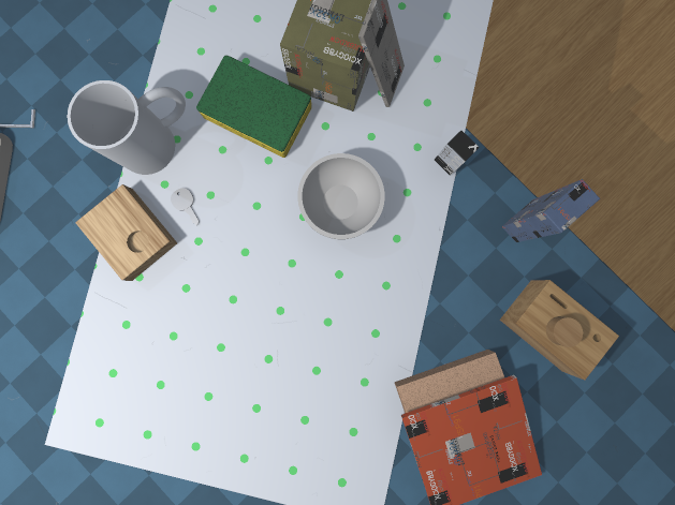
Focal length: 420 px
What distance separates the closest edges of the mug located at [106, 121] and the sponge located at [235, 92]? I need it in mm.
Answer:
around 11 millimeters
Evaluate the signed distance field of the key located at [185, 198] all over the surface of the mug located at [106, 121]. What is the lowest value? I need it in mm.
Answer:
around 31 millimeters
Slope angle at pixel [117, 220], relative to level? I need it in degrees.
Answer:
around 0 degrees
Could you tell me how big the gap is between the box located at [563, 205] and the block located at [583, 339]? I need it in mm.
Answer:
around 45 millimeters
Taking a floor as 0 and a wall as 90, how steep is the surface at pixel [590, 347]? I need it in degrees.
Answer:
around 1 degree
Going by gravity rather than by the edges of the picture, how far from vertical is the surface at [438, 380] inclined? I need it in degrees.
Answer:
around 89 degrees
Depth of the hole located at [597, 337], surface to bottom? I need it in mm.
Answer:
around 7 millimeters
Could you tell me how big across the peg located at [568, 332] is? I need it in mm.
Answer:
around 29 millimeters
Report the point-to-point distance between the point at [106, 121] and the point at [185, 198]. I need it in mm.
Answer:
around 112 millimeters
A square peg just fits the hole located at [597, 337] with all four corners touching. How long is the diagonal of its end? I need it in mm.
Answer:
around 8 millimeters
